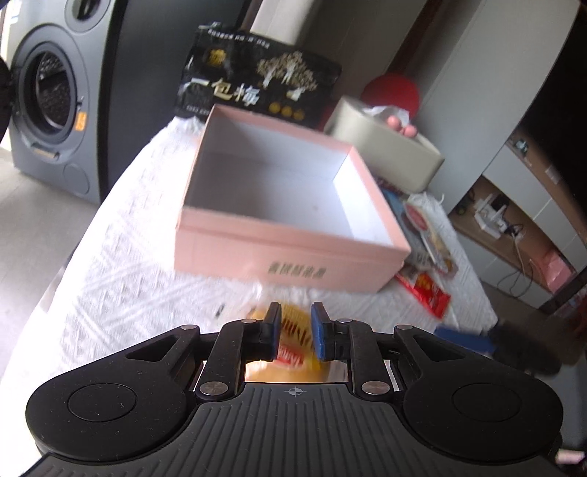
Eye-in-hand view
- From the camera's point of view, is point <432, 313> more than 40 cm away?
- no
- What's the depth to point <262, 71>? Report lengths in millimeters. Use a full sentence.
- The z-distance from the camera to point <262, 71> is 360 mm.
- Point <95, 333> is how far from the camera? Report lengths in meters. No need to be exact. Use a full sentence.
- From where the picture was taken, point <95, 333> is about 0.15 m away.
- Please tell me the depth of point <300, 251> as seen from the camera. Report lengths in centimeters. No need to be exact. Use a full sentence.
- From where the picture was taken, point <300, 251> is about 21 cm away.
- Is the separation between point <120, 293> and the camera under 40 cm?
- yes
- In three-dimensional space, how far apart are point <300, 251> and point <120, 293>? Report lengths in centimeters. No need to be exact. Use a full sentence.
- A straight line from point <300, 251> to point <120, 293> would be 14 cm long.
